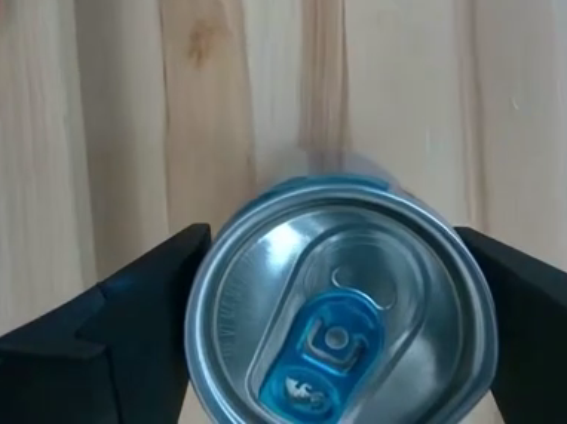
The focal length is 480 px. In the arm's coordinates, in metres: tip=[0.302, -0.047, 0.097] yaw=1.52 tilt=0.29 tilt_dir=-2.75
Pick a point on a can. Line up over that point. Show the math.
Can: at (343, 320)
Spot straight below the gripper: (330, 245)
Gap right in the picture ~ 0.003 m
Gap up in the picture ~ -0.005 m
Picture right, in the arm's axes = (cos(yaw), sin(yaw)) = (cos(1.52), sin(1.52)) = (0.051, 0.999)
Picture up, in the arm's axes = (-sin(yaw), cos(yaw)) = (-0.999, 0.051)
Move = gap right * picture right + gap up * picture up = 0.003 * (0.051, 0.999) + (-0.005) * (-0.999, 0.051) = (0.005, 0.003) m
Goal = tip + move = (0.302, -0.047) + (0.005, 0.003) = (0.307, -0.044) m
Distance to move = sqrt(0.005**2 + 0.003**2) = 0.006 m
Lined up before the move (within 0.02 m)? 0.006 < 0.02, so yes
